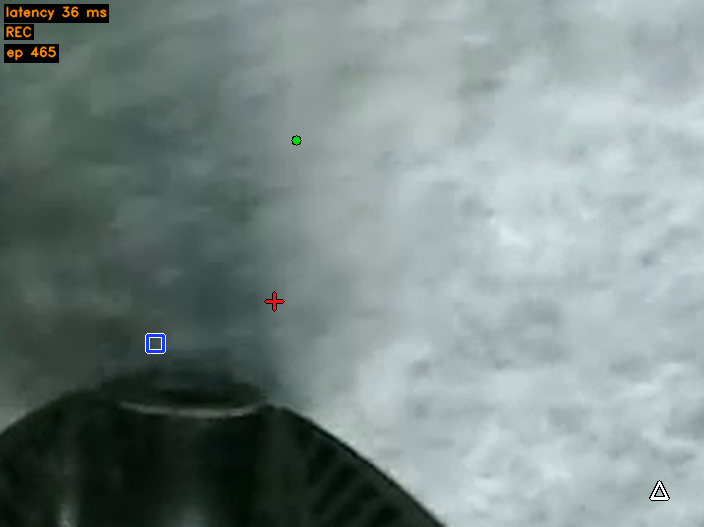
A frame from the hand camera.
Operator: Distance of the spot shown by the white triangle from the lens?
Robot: 132 millimeters
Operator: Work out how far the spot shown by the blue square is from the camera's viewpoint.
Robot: 121 millimeters
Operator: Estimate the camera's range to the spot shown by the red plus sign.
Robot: 122 millimeters
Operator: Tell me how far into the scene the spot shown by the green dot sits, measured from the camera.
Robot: 119 millimeters
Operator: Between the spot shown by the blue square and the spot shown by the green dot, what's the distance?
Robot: 27 millimeters
